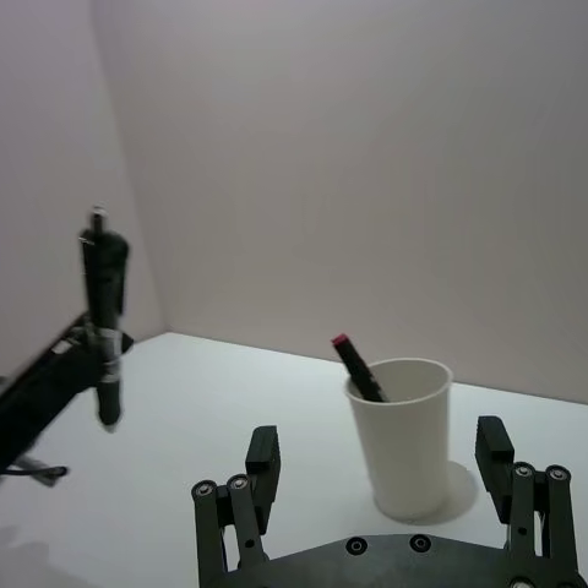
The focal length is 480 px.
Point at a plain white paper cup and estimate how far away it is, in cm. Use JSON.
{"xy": [402, 431], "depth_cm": 36.0}
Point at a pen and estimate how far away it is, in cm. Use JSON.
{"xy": [361, 376], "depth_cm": 39.3}
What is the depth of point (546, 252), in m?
0.51
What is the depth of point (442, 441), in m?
0.39
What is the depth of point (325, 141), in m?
0.62
